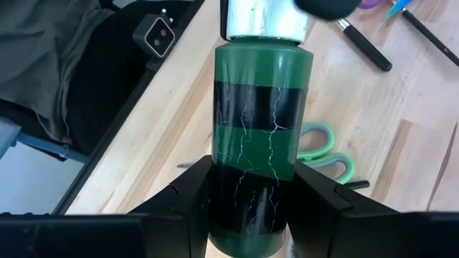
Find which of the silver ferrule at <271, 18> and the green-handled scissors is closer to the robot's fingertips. the silver ferrule
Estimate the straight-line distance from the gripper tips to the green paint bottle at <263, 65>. around 0.053 m
